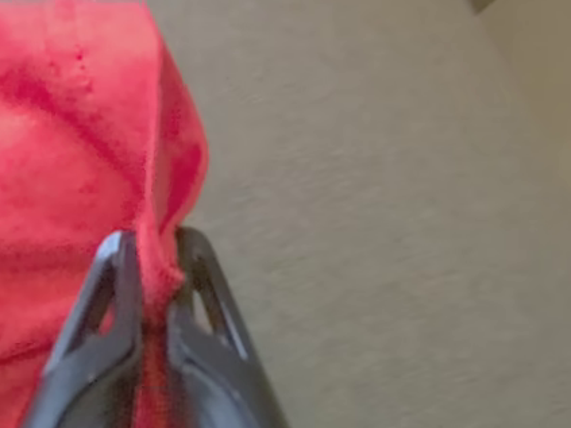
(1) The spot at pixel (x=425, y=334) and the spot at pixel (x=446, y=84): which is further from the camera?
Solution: the spot at pixel (x=446, y=84)
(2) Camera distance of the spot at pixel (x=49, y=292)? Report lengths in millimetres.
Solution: about 147 mm
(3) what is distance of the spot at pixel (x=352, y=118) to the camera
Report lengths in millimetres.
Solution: about 256 mm
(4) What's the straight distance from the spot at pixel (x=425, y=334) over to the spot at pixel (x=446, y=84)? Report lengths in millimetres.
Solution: about 110 mm
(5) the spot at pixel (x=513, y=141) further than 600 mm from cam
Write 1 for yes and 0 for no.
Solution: 0
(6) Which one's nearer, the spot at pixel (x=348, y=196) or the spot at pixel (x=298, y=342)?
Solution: the spot at pixel (x=298, y=342)
